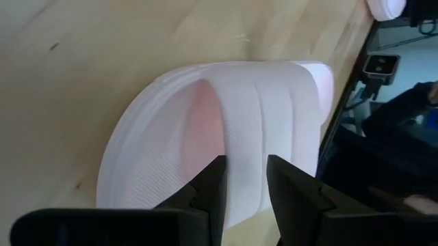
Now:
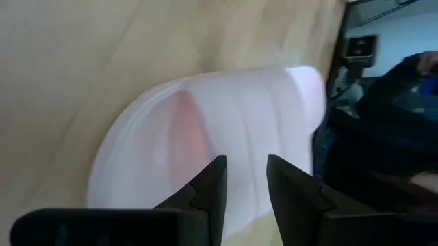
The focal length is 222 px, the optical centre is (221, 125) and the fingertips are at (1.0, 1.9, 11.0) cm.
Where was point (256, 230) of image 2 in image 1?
[256, 222]
